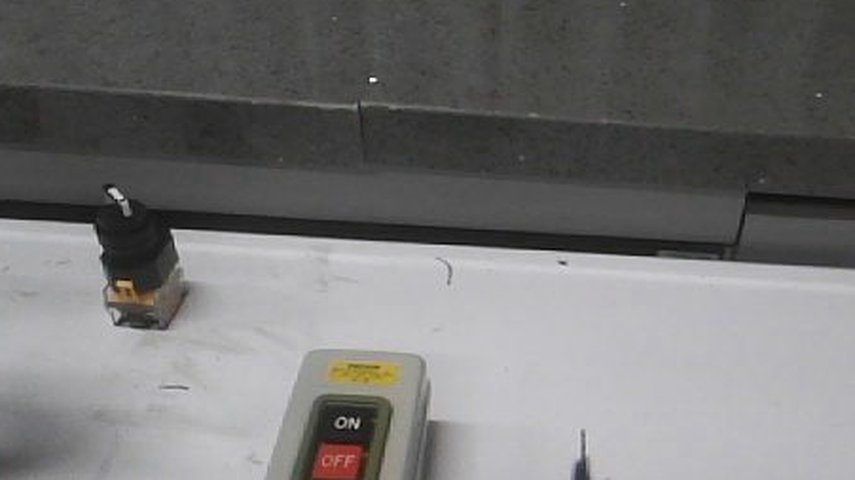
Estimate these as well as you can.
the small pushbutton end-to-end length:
3in
